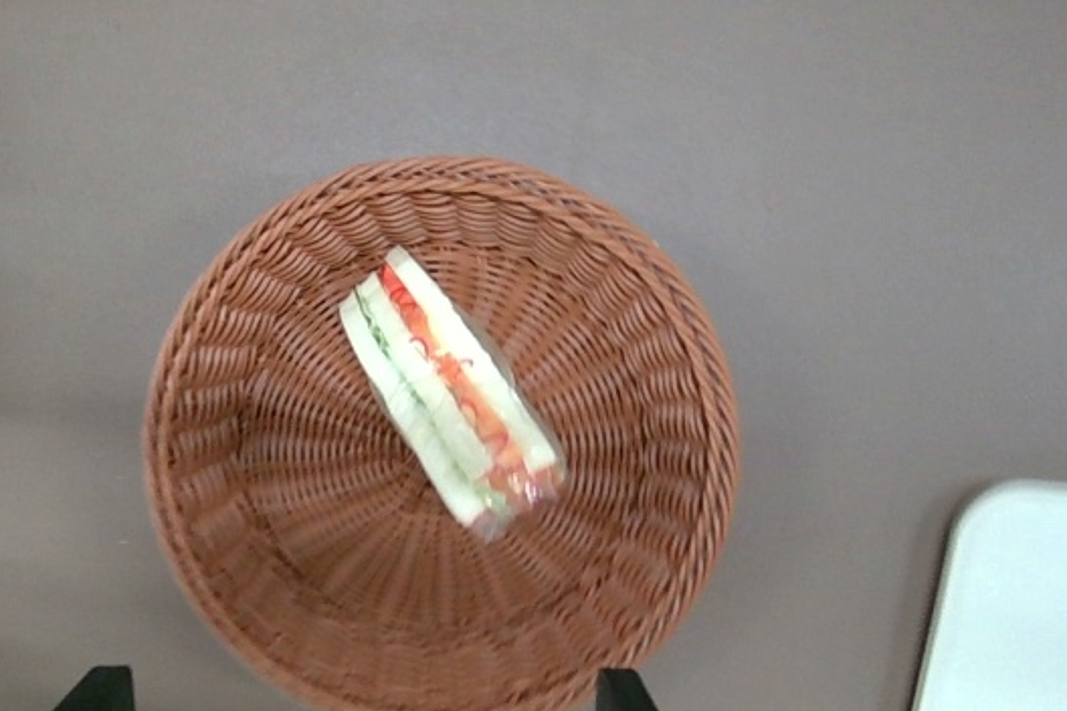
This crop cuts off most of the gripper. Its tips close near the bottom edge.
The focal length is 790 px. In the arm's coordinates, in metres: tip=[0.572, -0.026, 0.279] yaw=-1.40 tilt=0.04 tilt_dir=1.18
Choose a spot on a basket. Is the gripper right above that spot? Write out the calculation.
Basket: pixel (310, 538)
Where the gripper would land: (420, 454)
Offset right in the picture ≈ -0.063 m
Offset up in the picture ≈ -0.048 m
Picture right, in the arm's axes = (cos(yaw), sin(yaw)) = (cos(-1.40), sin(-1.40)) = (0.170, -0.985)
Picture up, in the arm's axes = (-sin(yaw), cos(yaw)) = (0.985, 0.170)
Move = offset right × picture right + offset up × picture up = -0.063 × (0.170, -0.985) + (-0.048) × (0.985, 0.170) = (-0.058, 0.054) m
Goal = tip + move = (0.572, -0.026) + (-0.058, 0.054) = (0.514, 0.028) m
Distance to move = √((-0.058)² + 0.054²) = 0.079 m
Lined up (within 0.02 m)? 0.079 ≥ 0.02, so no
